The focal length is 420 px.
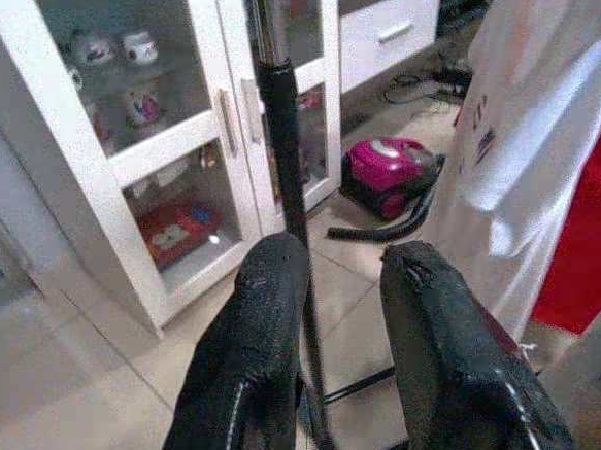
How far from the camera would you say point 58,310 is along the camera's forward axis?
3.643 feet

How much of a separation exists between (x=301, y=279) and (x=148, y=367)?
3.231ft

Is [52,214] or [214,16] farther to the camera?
[52,214]

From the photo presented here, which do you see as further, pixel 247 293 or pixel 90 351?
pixel 90 351

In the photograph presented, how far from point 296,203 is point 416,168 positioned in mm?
901

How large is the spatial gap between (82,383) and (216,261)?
395 millimetres

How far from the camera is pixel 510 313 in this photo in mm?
412

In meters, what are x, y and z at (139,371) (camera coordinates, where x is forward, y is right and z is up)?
(0.951, -0.360, -0.328)

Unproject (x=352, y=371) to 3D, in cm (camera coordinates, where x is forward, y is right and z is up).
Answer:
(91.2, 11.2, -31.8)

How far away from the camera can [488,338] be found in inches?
2.46

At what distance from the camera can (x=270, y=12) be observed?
0.936 feet

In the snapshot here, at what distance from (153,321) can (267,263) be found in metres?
0.957

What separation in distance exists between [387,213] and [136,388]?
0.802m

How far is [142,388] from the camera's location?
0.920 metres

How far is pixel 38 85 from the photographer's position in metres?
0.625

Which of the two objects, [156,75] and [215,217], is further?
[215,217]

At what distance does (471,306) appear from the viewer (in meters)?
0.069

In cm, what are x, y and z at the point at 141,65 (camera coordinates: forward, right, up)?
(80.6, -30.2, 30.4)

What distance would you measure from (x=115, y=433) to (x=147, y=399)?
8.3 centimetres

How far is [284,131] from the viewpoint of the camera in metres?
0.341

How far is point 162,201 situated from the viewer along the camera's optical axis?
89.9 cm

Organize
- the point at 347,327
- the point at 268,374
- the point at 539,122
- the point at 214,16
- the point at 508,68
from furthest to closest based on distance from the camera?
the point at 347,327, the point at 214,16, the point at 508,68, the point at 539,122, the point at 268,374

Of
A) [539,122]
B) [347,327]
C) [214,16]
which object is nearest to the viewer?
[539,122]
